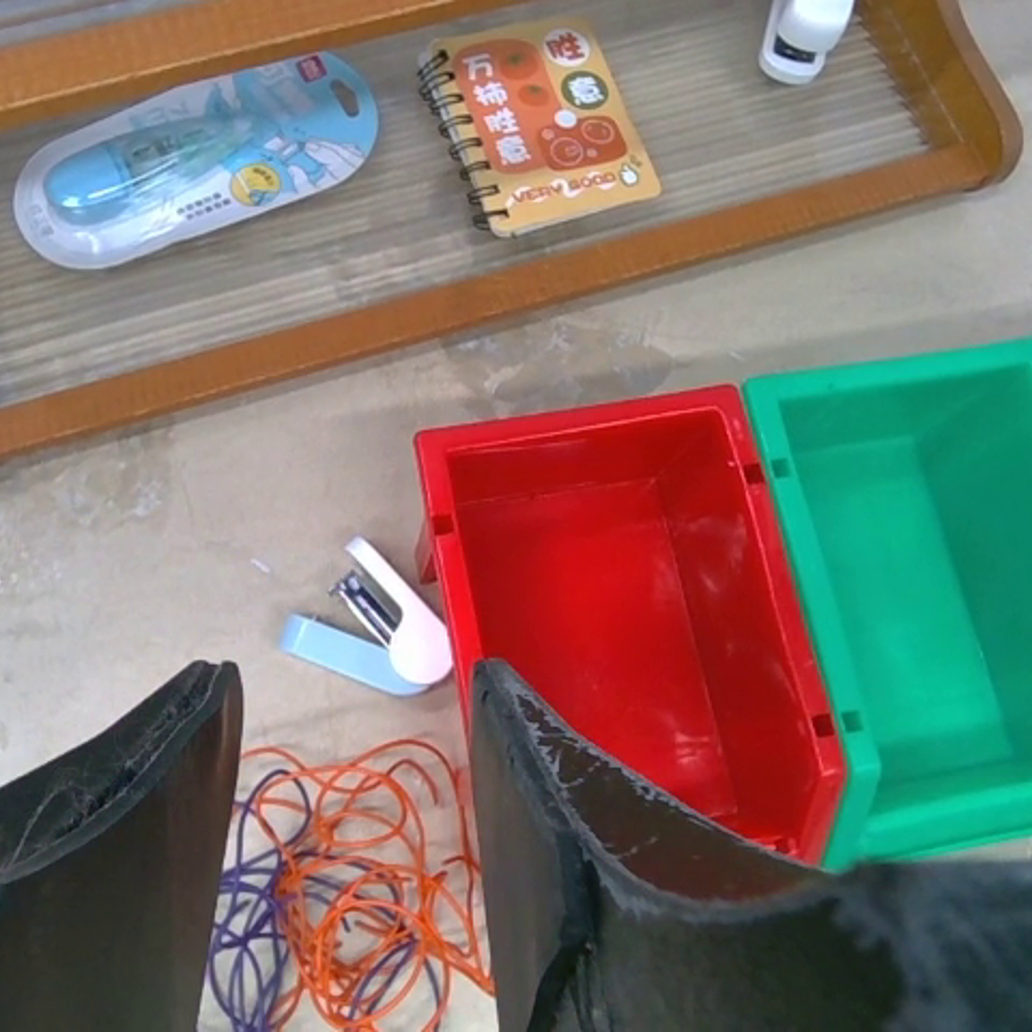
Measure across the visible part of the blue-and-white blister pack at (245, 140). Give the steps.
Real size ≈ 16.9 cm
Opposite edges: (18, 222), (372, 96)
Apparent size = √((372 − 18)² + (222 − 96)²) = 376 px
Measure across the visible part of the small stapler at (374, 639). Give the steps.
Real size ≈ 4.2 cm
Opposite edges: (346, 676), (413, 589)
Apparent size = √((413 − 346)² + (676 − 589)²) = 110 px
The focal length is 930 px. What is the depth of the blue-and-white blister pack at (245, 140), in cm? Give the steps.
Distance from the camera = focal length × real size ÷ apparent size = 930 × 16.9 ÷ 376 = 41.8 cm
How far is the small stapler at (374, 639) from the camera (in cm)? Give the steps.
Distance from the camera = focal length × real size ÷ apparent size = 930 × 4.2 ÷ 110 = 35.5 cm
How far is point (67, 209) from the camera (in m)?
0.392
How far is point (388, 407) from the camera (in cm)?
41.0
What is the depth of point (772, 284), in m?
0.433
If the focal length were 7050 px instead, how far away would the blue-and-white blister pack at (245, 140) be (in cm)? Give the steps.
Distance from the camera = focal length × real size ÷ apparent size = 7050 × 16.9 ÷ 376 = 316.9 cm
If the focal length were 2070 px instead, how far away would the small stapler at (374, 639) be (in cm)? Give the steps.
Distance from the camera = focal length × real size ÷ apparent size = 2070 × 4.2 ÷ 110 = 79.0 cm
